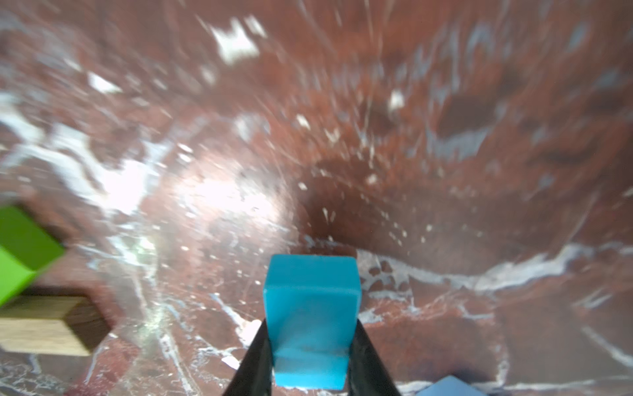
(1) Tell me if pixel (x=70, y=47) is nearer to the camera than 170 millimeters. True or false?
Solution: true
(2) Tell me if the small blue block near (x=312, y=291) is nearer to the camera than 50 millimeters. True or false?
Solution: false
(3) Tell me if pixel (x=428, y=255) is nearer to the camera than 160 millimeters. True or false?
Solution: true
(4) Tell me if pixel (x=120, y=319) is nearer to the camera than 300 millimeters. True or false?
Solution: true
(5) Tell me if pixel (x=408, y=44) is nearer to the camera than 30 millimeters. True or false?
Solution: false
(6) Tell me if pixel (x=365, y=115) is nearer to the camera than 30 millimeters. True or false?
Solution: false
